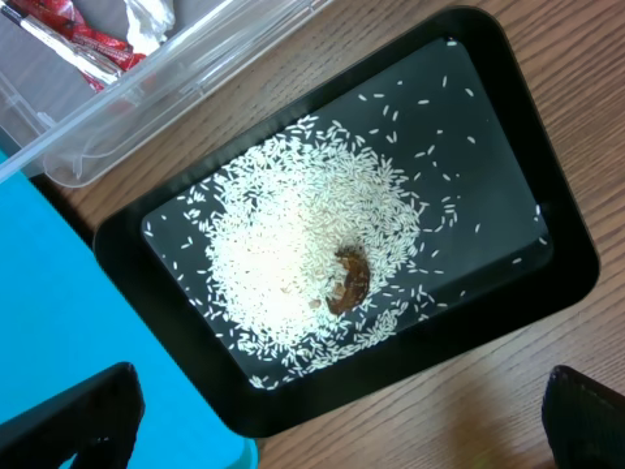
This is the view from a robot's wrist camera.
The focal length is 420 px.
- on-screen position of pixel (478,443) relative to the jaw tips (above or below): below
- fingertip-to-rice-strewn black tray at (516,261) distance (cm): 23.2
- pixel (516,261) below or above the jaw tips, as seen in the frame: above
